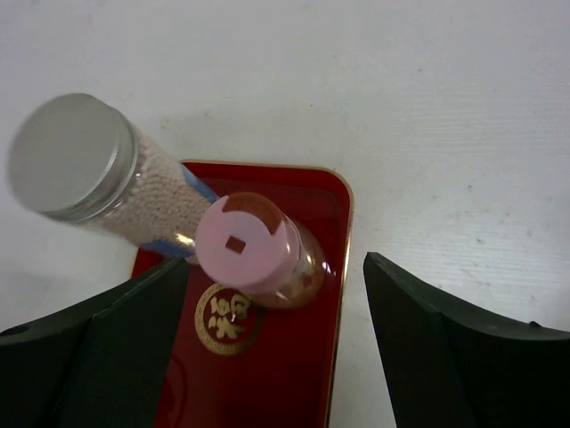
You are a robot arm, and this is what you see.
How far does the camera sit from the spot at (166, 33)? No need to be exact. 0.38 m.
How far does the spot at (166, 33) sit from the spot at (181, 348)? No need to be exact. 0.32 m.
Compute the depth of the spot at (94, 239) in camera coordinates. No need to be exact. 0.32 m.
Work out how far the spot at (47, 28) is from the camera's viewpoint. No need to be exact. 0.42 m.
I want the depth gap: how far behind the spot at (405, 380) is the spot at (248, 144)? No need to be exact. 0.22 m.
